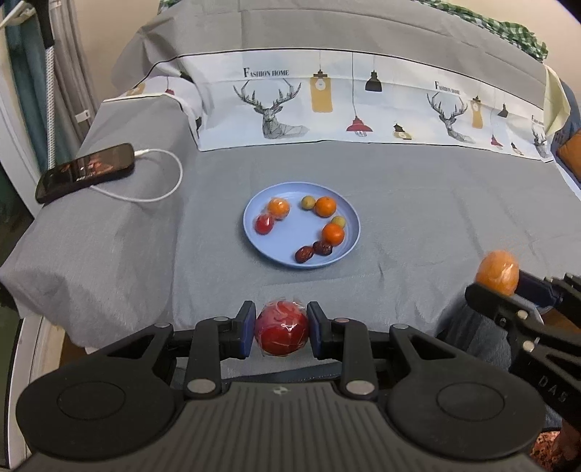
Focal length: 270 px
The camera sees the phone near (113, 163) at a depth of 31.8 cm.
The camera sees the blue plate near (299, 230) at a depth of 47.2 cm.
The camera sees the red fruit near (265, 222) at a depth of 45.2 cm.
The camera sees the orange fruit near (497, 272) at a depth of 13.7 cm.
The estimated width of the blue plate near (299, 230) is 20.4 cm.
